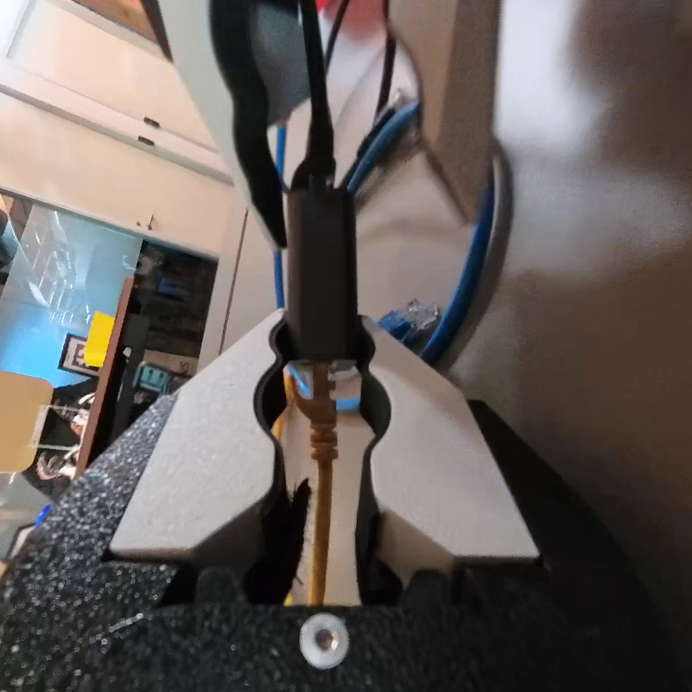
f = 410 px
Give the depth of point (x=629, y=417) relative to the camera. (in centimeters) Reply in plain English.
The camera sees point (x=629, y=417) at a depth of 9.8 cm.
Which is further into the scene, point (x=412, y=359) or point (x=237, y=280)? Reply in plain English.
Of the two, point (x=412, y=359) and point (x=237, y=280), the farther is point (x=237, y=280).
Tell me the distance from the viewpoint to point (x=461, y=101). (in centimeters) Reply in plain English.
The camera depth at point (x=461, y=101) is 9.7 cm.
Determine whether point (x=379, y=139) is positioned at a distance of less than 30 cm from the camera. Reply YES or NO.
YES
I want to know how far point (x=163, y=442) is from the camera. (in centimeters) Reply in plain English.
The estimated depth of point (x=163, y=442) from the camera is 7.8 cm.
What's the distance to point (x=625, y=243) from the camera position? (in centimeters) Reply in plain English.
Looking through the camera, point (x=625, y=243) is about 10.9 cm away.
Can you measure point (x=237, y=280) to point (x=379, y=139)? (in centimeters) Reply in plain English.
The vector from point (x=237, y=280) to point (x=379, y=139) has a length of 34.1 cm.
